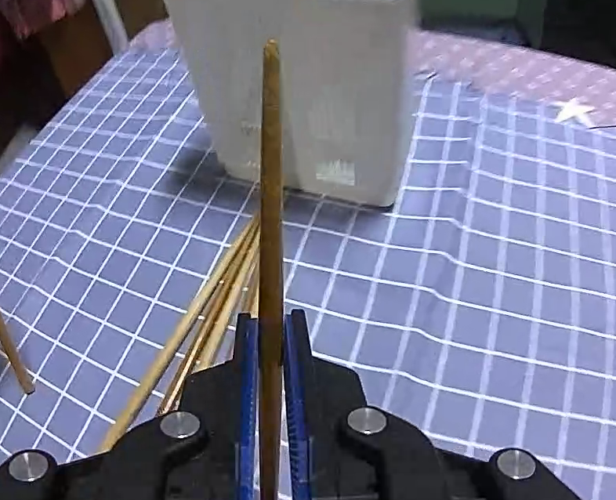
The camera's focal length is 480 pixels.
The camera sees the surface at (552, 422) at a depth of 23 centimetres.
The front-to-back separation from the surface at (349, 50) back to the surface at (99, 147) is 17 centimetres.
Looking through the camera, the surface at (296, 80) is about 26 centimetres away.
